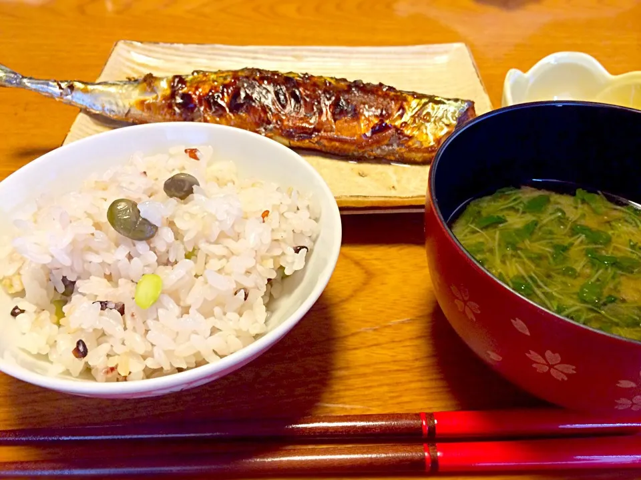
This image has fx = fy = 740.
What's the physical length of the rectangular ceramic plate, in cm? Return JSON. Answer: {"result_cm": 20.5}
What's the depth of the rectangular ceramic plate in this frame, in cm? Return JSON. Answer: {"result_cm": 40.3}
